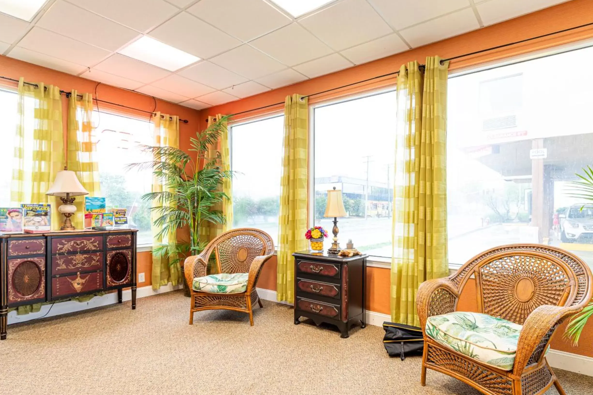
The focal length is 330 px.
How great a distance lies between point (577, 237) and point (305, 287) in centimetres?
238

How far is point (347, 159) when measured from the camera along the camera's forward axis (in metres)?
3.91

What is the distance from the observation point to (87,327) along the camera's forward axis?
136 inches

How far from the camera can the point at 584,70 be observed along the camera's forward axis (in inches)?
97.2

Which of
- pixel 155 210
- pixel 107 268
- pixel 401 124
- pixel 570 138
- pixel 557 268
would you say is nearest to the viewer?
pixel 557 268

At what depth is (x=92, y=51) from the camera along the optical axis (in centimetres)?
349

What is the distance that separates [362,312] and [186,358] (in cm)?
170

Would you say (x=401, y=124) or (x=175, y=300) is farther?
(x=175, y=300)

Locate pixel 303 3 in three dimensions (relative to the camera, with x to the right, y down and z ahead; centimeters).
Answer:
(6, -150, 263)

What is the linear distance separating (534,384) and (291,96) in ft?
11.8

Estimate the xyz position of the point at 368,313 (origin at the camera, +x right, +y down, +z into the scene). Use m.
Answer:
(0.78, 1.24, 3.40)

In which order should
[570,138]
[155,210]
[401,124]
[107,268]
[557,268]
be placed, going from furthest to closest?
[155,210] → [107,268] → [401,124] → [570,138] → [557,268]

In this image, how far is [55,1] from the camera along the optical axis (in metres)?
2.71

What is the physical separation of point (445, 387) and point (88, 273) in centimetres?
363

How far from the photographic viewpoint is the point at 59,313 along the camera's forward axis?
12.7ft

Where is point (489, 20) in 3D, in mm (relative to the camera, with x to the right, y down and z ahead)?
(1631, -1483, 2719)

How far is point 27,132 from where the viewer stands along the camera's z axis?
12.4 feet

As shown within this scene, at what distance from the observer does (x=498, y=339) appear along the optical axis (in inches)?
69.1

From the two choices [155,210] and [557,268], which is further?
[155,210]

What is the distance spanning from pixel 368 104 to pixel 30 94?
3666mm

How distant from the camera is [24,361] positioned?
2679mm

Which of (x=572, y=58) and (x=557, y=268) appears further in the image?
(x=572, y=58)

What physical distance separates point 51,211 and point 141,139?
1511mm
